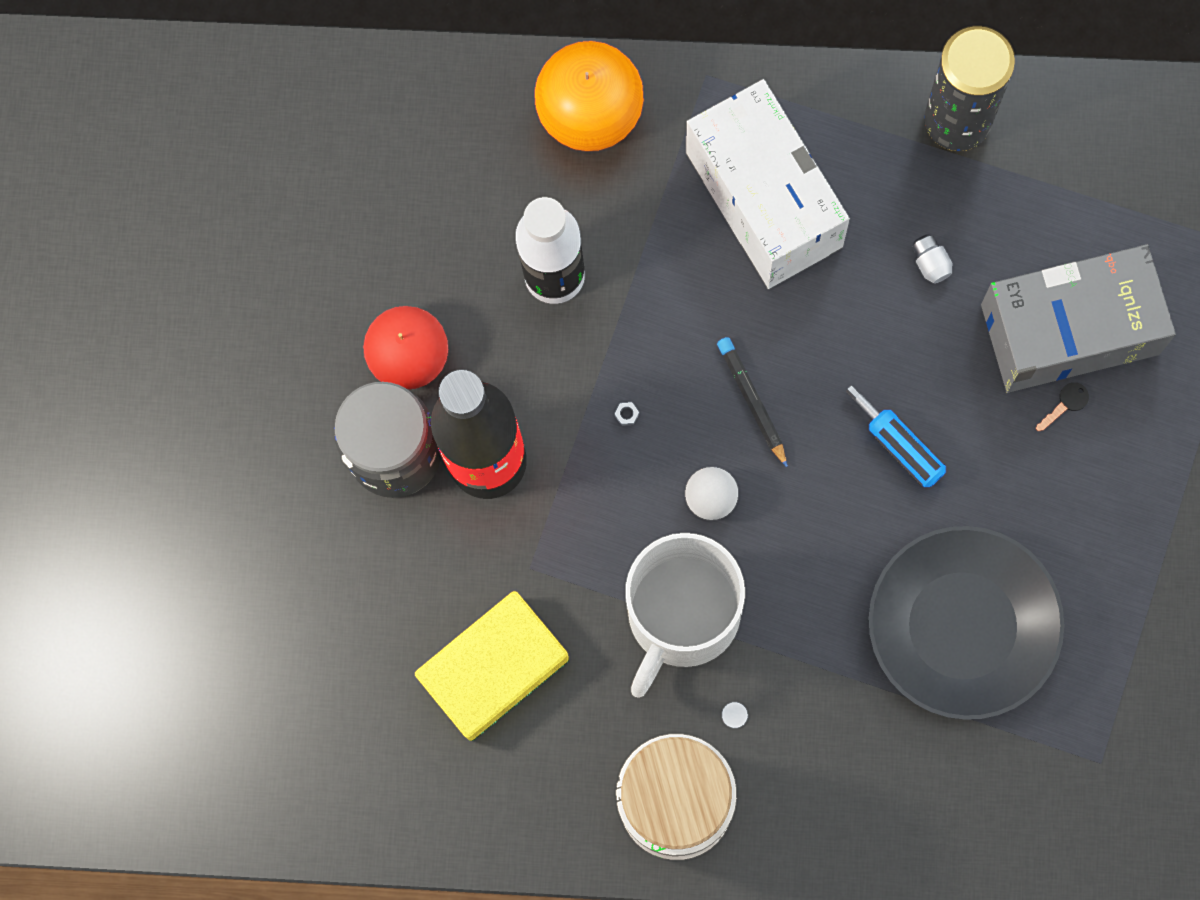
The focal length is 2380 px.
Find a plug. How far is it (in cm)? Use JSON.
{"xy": [932, 259], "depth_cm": 182.4}
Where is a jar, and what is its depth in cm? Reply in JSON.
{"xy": [676, 796], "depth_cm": 165.2}
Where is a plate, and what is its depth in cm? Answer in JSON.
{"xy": [966, 622], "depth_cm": 178.6}
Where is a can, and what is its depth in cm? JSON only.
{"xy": [968, 88], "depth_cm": 173.8}
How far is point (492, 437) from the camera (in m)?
1.668
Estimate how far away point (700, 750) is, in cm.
165.8
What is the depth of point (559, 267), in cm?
175.9
